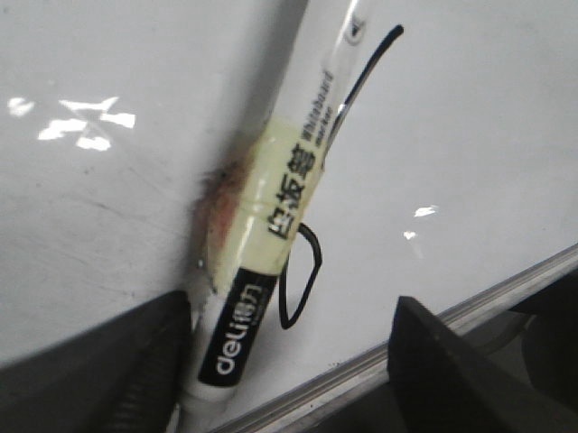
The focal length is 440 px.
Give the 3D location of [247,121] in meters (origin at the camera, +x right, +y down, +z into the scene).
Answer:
(-0.010, -0.018, 0.103)

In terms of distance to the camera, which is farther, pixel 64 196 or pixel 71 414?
pixel 64 196

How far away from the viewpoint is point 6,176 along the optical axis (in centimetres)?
8.0

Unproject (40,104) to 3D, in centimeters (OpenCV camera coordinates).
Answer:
(-4.3, -1.6, 7.8)

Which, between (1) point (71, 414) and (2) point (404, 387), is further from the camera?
(2) point (404, 387)

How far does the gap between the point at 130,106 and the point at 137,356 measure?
0.154ft

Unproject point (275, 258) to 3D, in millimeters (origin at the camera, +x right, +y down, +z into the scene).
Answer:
(-3, 13, 96)

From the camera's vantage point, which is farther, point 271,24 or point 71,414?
point 271,24

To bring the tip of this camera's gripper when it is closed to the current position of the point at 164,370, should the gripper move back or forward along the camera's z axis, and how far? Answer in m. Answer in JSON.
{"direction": "back", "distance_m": 0.021}

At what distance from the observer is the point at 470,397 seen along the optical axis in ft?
0.24

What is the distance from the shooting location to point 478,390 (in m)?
0.07

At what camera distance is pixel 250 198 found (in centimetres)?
9.4

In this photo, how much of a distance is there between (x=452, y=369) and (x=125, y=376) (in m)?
0.06

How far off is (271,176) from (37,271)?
50 mm

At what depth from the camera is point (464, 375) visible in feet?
0.26

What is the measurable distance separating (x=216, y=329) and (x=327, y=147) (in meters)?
0.05

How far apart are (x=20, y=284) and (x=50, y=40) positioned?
1.87 inches

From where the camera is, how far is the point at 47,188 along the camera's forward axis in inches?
3.32

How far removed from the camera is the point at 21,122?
0.08 meters

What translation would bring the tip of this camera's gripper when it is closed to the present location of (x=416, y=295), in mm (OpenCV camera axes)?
(51, 6, 63)

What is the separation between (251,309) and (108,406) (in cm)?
3.5

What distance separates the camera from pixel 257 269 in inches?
3.71

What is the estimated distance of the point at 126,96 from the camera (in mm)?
85

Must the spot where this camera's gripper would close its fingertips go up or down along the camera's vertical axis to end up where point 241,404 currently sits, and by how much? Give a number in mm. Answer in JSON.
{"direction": "down", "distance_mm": 29}

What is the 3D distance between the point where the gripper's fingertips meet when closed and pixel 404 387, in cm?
3.2
